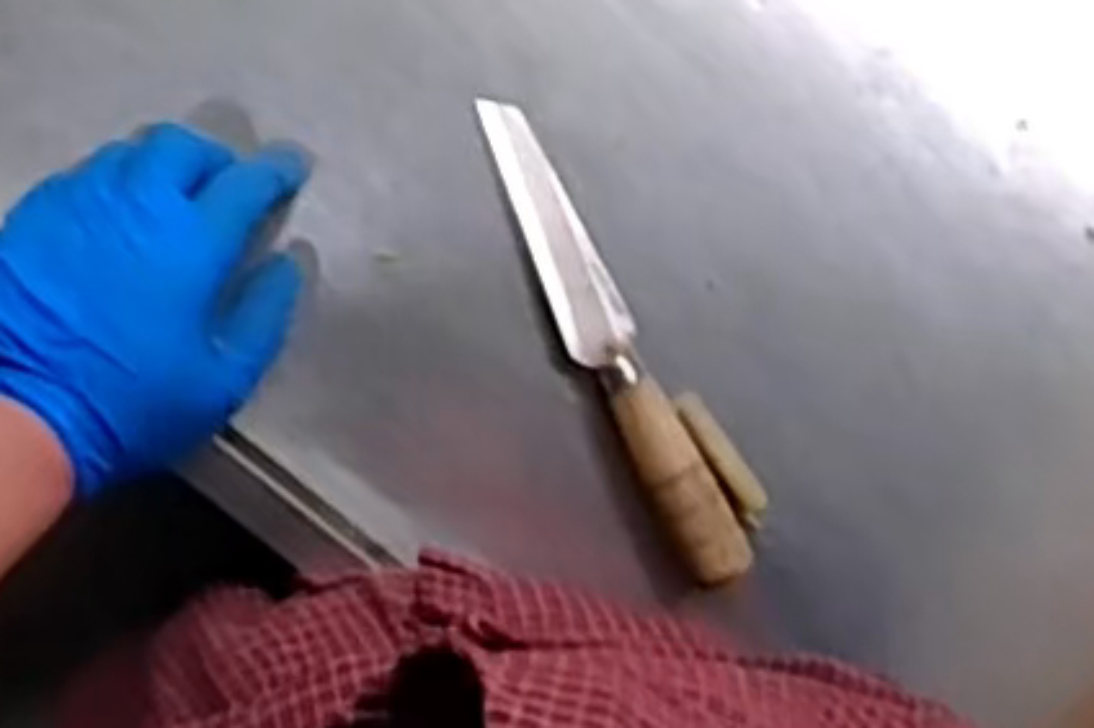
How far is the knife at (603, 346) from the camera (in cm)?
64.5
